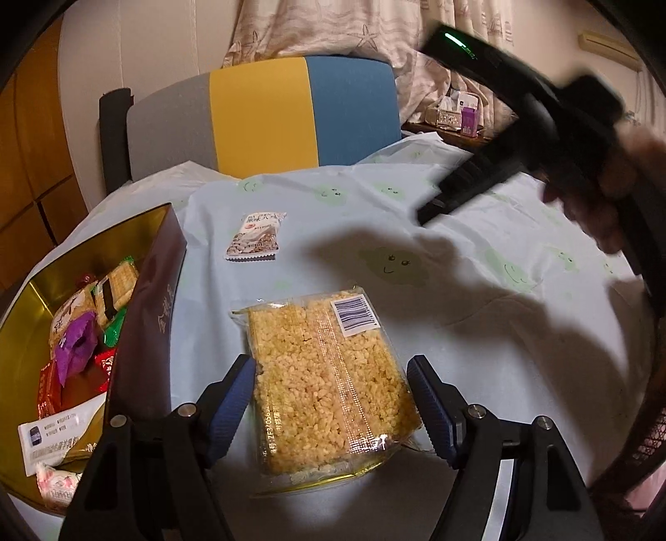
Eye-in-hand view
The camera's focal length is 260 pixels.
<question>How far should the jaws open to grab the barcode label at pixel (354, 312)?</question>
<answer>I'd put it at 2.0 centimeters.</answer>
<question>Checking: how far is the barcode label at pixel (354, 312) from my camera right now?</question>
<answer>Close to 13.7 centimeters.</answer>
